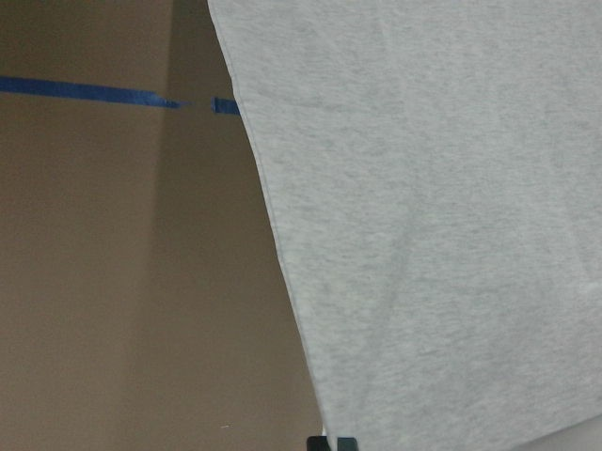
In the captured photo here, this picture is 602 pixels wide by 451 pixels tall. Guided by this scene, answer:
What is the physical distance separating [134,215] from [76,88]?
0.093m

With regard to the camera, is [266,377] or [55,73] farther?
[266,377]

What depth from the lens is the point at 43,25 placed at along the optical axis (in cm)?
28.5

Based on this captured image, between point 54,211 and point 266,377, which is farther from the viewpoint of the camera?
point 266,377

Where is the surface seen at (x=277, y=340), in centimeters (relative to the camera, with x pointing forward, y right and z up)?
(33.7, -1.8, -8.7)

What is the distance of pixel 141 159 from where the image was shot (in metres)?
0.305

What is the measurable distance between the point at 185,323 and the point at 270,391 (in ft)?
0.273

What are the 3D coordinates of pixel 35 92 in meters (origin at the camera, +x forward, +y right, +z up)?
(0.291, -0.178, 0.091)

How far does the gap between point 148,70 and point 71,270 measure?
0.147 meters

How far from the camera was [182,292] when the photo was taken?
318mm

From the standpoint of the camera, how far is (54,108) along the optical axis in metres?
0.294

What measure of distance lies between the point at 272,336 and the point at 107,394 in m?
0.121

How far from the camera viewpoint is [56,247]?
11.63 inches

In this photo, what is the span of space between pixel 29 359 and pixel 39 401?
0.098 ft

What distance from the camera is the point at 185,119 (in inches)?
12.20

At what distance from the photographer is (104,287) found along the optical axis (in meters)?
0.303

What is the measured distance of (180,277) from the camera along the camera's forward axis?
0.317 meters

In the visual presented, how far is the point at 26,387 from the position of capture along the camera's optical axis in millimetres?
292

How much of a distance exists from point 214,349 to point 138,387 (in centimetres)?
5.8

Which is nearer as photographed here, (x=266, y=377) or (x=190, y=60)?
(x=190, y=60)

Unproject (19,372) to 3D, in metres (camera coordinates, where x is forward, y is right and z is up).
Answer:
(0.291, -0.189, -0.097)
